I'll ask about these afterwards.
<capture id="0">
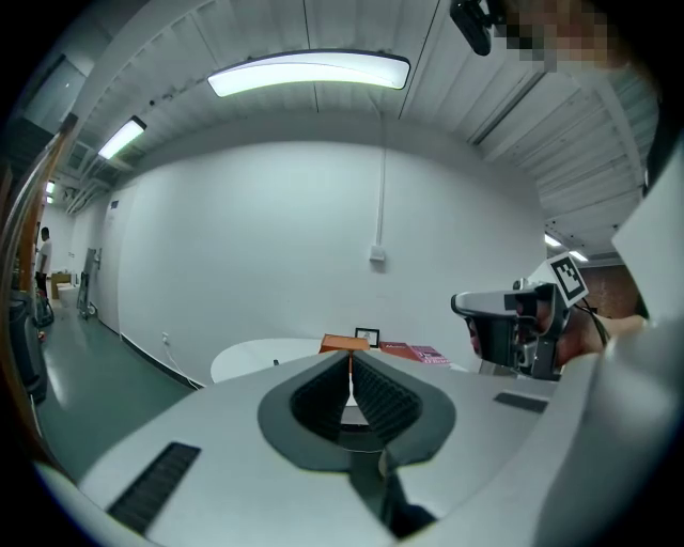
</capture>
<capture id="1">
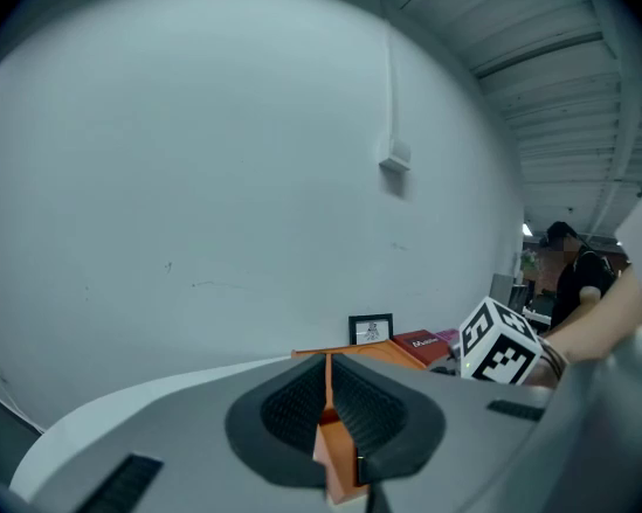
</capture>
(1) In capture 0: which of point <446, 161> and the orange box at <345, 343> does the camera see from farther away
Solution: That would be point <446, 161>.
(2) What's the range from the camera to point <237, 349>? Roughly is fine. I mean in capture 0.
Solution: The depth is 65 cm.
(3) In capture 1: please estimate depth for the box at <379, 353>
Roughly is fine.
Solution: That's 35 cm.
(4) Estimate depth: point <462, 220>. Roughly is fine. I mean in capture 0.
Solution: Somewhere near 104 cm.
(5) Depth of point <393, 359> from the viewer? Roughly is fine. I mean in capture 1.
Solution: Roughly 33 cm from the viewpoint.
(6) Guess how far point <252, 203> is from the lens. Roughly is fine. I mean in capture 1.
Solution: Approximately 36 cm.
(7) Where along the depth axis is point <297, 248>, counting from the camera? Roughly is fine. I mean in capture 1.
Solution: Close to 40 cm.
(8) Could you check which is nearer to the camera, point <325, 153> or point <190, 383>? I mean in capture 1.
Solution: Point <190, 383>, it seems.
